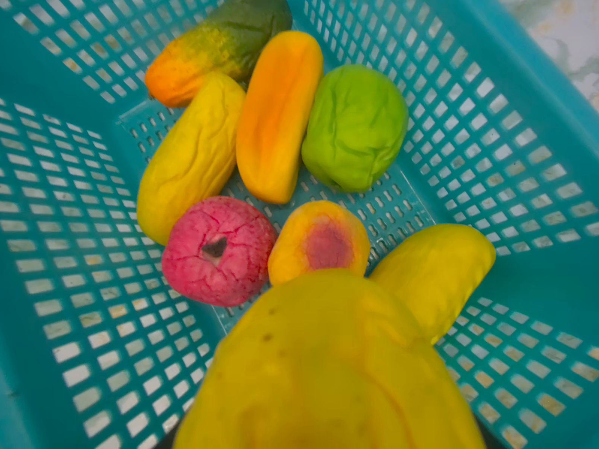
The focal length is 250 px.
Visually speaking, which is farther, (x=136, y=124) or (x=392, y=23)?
(x=136, y=124)

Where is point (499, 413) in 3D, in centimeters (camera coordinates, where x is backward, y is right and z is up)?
(-10.8, 9.1, -8.1)

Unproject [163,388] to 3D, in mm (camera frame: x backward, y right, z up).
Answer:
(-145, -72, -83)

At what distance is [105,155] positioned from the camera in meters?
0.209

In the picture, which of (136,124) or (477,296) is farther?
(136,124)

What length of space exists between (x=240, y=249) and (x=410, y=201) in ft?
0.458

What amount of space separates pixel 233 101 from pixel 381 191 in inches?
5.13

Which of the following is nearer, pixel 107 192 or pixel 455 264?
pixel 455 264

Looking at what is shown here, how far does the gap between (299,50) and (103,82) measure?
6.04 inches

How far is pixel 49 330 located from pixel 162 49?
0.196m

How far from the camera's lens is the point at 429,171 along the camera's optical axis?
0.185 m

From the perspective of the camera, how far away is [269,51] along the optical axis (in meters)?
0.181

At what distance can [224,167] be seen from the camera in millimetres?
188

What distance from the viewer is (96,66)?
0.646 feet

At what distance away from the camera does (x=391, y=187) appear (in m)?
0.203

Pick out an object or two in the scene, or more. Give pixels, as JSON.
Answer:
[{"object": "yellow fruit", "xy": [333, 369]}]

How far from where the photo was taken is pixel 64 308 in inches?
5.12

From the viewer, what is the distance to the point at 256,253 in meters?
0.150
